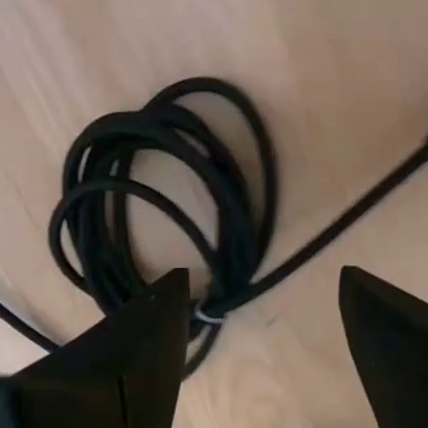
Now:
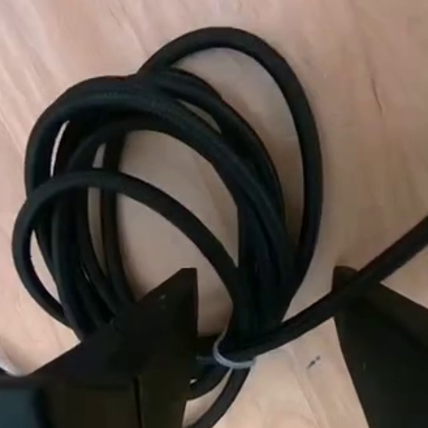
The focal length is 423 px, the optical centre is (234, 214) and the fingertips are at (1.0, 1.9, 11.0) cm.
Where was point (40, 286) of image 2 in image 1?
[68, 265]
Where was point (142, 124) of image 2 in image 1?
[148, 145]
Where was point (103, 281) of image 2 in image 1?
[116, 262]
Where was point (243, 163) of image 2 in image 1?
[224, 178]
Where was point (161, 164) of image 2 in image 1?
[159, 169]
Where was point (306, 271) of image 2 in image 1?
[264, 250]
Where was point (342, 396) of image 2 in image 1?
[294, 349]
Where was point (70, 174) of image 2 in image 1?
[94, 182]
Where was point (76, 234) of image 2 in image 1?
[94, 221]
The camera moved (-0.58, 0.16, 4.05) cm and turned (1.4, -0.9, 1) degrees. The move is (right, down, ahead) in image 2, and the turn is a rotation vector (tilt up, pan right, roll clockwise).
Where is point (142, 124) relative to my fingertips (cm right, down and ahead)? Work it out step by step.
Same point in image 1: (148, 145)
Lens distortion: small
Corrected for the turn = (148, 145) rotated by (-1.4, 0.9, -1) degrees = (154, 157)
Disparity in y = 157 - 124 = 33 px
Pixels from centre = 157 - 214 = -57 px
Depth = (focal length * move down - pixels from centre * move ahead) / disparity = (423 * 0.16 - (-57) * 4.05) / 33 = (67.68 - (-230.85)) / 33 = 298.53 / 33 = 9.0 cm
Right of the camera = (x - centre x) * depth / focal length = (142 - 234) * 9.0 / 423 = -2.0 cm
Down from the camera = (y - centre y) * depth / focal length = (124 - 214) * 9.0 / 423 = -1.9 cm
Offset = (right, down, depth) - fingertips = (-2.0, -1.9, 9.0) - (1.0, 1.9, 11.0) = (-3.0, -3.8, -2.0) cm
Between the fingers? no
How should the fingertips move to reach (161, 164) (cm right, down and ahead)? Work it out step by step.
Same point in image 1: (159, 169)
Lens distortion: small
Corrected for the turn = (159, 169) rotated by (-1.4, 0.9, -1) degrees = (165, 181)
Disparity in y = 181 - 164 = 17 px
Pixels from centre = 181 - 214 = -33 px
Depth = (focal length * move down - pixels from centre * move ahead) / disparity = (423 * 0.16 - (-33) * 4.05) / 17 = (67.68 - (-133.65)) / 17 = 201.33 / 17 = 11.8 cm
Right of the camera = (x - centre x) * depth / focal length = (161 - 234) * 11.8 / 423 = -2.0 cm
Down from the camera = (y - centre y) * depth / focal length = (164 - 214) * 11.8 / 423 = -1.4 cm
Offset = (right, down, depth) - fingertips = (-2.0, -1.4, 11.8) - (1.0, 1.9, 11.0) = (-3.0, -3.3, 0.8) cm
Between the fingers? no
